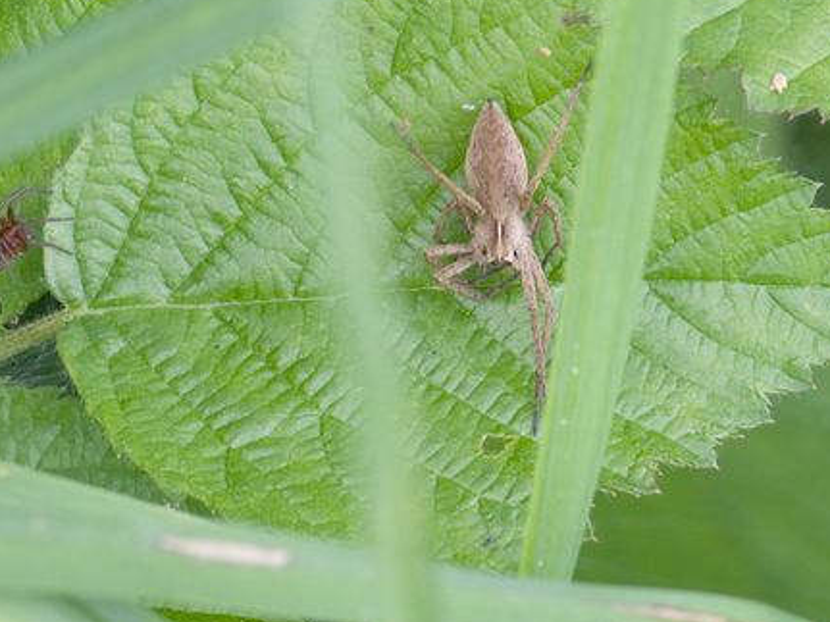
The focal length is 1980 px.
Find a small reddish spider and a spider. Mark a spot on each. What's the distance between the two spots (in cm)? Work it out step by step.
Small reddish spider: pixel (4, 241), depth: about 17.1 cm
Spider: pixel (499, 222), depth: about 16.1 cm
Difference across the image: about 4.2 cm
Depth difference = 17.1 - 16.1 = 1.0 cm
Total distance = sqrt(difference across the image^2 + depth difference^2) = sqrt(4.2^2 + 1.0^2) = 4.3 cm
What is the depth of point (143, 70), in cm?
11.7
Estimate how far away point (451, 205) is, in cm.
16.9
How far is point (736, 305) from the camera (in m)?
0.165
